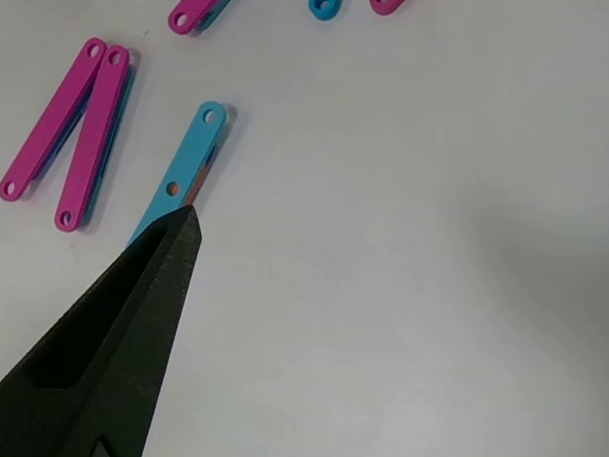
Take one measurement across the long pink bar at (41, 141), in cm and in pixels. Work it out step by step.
Real size ≈ 13.0 cm
Endpoints: (6, 200), (103, 41)
Apparent size = √((103 - 6)² + (200 - 41)²) = 186 px
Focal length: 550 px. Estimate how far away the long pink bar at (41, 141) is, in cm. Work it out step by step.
Depth = focal length · real size / apparent size = 550 · 13.0 / 186 = 38.4 cm
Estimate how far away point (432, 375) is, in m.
0.29
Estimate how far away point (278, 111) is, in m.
0.34
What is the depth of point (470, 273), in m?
0.29
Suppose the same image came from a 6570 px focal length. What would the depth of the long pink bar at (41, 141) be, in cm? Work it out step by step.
Depth = focal length · real size / apparent size = 6570 · 13.0 / 186 = 459.2 cm
